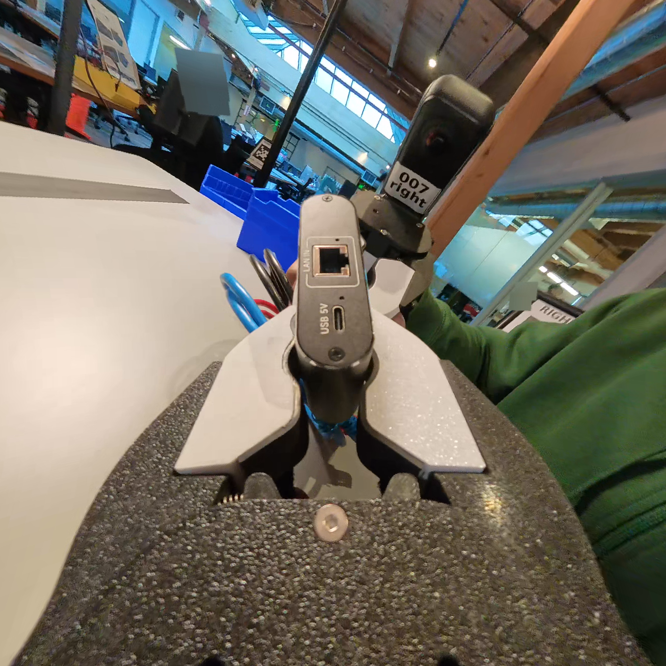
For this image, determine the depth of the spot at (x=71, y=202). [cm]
32.3
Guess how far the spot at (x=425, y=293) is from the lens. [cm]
32.6
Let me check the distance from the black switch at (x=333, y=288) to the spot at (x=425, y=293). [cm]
26.5
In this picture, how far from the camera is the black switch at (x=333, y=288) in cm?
8.6
